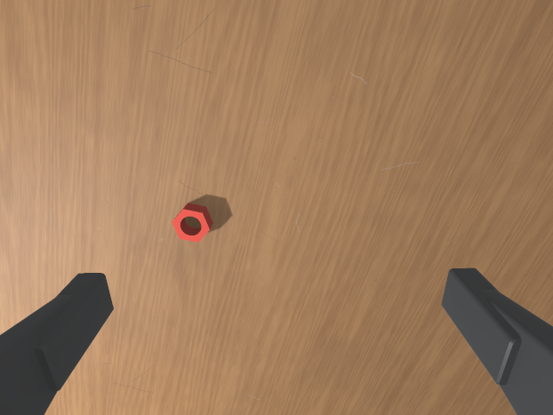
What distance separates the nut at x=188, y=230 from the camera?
26.6 cm, roughly.
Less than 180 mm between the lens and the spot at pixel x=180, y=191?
no
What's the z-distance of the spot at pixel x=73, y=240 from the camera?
Depth: 28.0 cm.
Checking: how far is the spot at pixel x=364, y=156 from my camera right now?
The depth is 24.9 cm.
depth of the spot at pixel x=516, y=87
It's about 22.9 cm away.
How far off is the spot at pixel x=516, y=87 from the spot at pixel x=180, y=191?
Somewhere around 25.1 cm.
